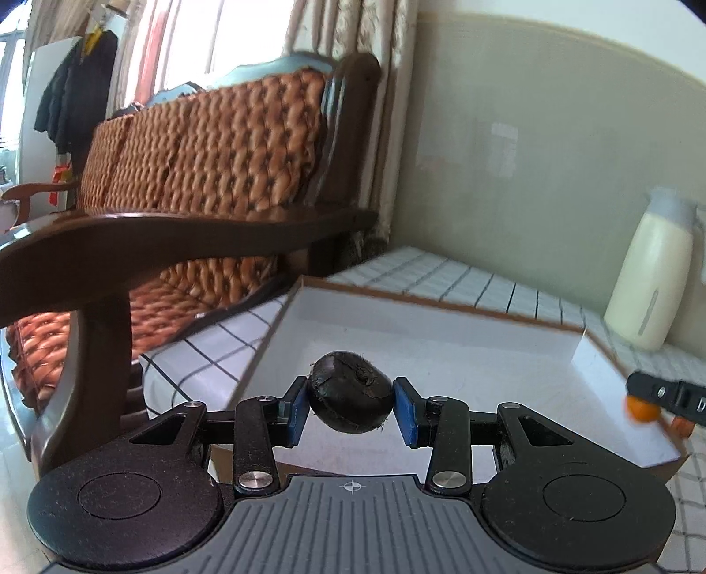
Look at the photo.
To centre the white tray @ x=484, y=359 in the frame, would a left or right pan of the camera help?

right

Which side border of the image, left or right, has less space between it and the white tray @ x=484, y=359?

right

